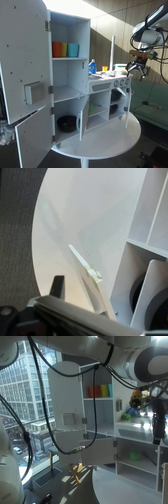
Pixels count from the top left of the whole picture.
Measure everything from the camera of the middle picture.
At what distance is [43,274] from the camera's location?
61.9 centimetres

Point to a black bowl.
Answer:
(160, 312)

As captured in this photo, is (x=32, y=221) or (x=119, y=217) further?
(x=32, y=221)

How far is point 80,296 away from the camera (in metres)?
0.656

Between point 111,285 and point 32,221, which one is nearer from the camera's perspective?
point 111,285

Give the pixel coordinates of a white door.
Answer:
(104, 298)

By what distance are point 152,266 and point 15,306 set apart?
43.83 inches

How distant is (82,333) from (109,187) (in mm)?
553

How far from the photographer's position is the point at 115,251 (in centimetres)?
63.9

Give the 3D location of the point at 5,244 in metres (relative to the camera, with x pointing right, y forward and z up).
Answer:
(-0.473, 1.290, 0.044)

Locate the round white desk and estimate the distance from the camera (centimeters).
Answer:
(63,199), 57.7 centimeters

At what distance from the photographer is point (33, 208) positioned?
1.278m

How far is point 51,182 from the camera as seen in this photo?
560 millimetres

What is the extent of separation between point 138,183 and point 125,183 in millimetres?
37

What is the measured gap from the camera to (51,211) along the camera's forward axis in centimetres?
57.8

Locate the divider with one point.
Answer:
(158, 252)

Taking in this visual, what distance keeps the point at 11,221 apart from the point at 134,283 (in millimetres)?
893

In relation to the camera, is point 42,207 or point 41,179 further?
point 41,179

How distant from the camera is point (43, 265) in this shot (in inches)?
24.11

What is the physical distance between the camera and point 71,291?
2.126 ft

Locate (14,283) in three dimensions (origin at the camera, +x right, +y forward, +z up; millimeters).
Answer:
(-439, 1352, -202)
